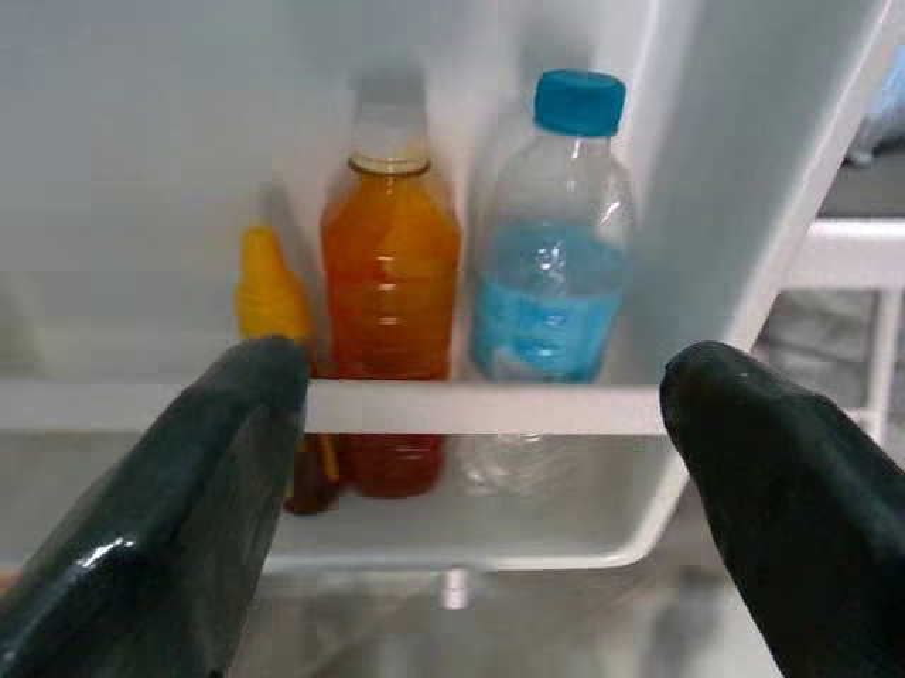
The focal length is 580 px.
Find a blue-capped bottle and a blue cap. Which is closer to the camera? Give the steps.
Blue-capped bottle: at (557, 225), depth ≈ 22.8 cm
Blue cap: at (576, 102), depth ≈ 20.6 cm
Depths: 20.6 < 22.8
Answer: blue cap
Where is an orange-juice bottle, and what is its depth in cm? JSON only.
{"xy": [390, 239], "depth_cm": 24.3}
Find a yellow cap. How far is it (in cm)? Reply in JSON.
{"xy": [272, 300], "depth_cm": 26.1}
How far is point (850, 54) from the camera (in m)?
0.160
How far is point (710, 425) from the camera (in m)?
0.088
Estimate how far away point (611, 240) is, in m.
0.233
